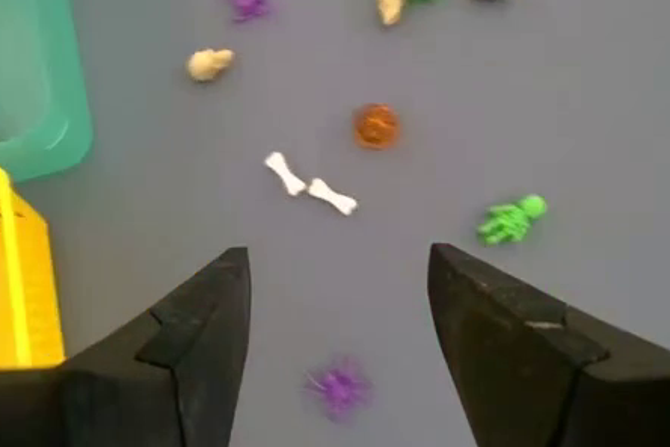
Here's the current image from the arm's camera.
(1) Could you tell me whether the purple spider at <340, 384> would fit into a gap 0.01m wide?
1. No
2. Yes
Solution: 1. No
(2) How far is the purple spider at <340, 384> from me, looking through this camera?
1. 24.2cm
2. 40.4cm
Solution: 1. 24.2cm
